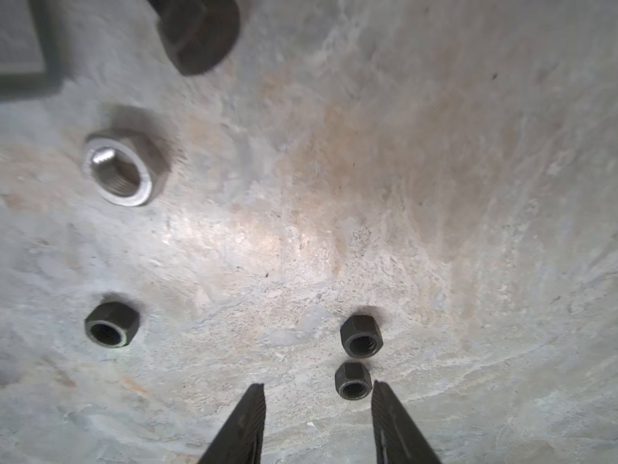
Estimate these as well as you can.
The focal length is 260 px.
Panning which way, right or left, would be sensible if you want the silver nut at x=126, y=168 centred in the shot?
left

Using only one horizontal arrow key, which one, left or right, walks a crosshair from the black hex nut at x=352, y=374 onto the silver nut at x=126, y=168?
left

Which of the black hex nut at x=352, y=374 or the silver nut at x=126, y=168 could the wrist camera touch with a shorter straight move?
the silver nut

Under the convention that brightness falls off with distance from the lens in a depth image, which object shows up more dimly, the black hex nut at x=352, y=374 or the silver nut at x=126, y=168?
the black hex nut

